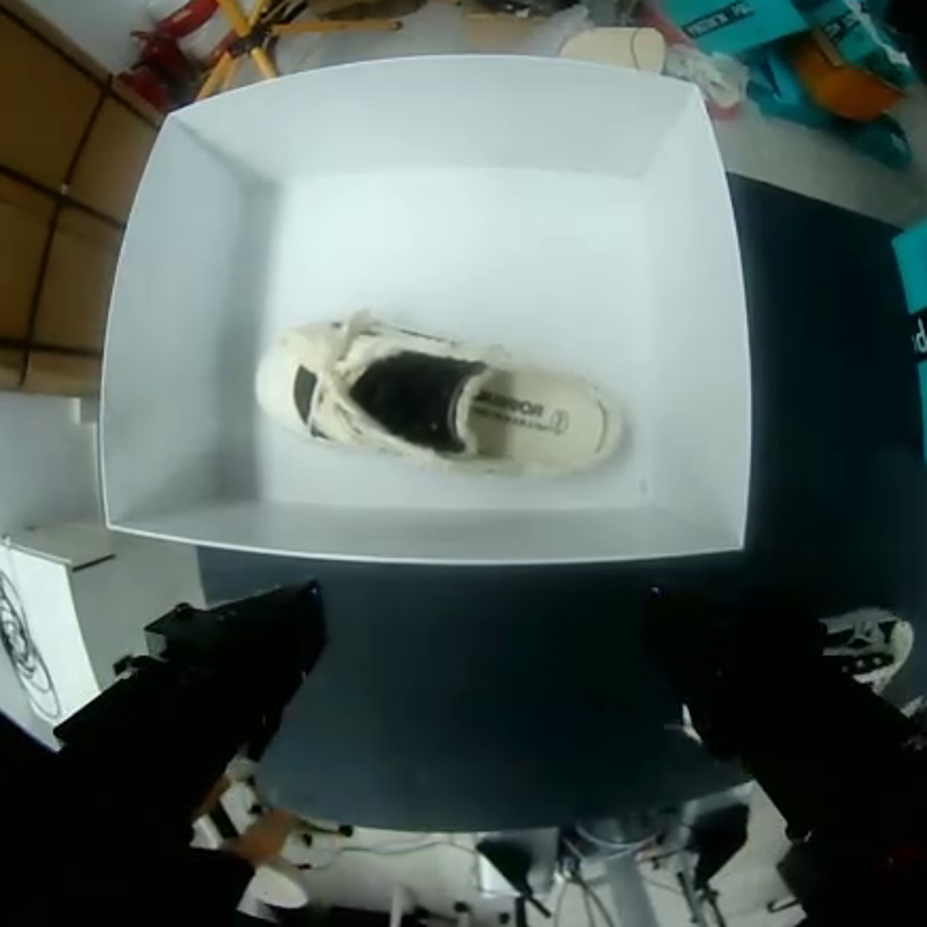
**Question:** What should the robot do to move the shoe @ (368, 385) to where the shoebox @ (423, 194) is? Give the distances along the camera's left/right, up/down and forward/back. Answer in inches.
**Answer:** 0.8 inches to the right, 6.8 inches up and 2.7 inches forward

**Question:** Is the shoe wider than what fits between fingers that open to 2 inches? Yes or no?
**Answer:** yes

